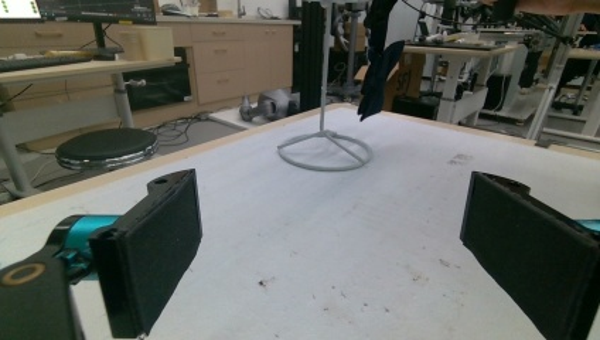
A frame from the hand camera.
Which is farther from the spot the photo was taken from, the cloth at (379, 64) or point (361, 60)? Point (361, 60)
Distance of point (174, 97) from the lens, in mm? 2675 mm
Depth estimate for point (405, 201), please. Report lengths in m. 0.334 m
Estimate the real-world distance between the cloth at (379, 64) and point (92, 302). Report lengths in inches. 15.9 in
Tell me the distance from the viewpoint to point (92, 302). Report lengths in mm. 207 mm
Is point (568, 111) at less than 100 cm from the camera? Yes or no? No
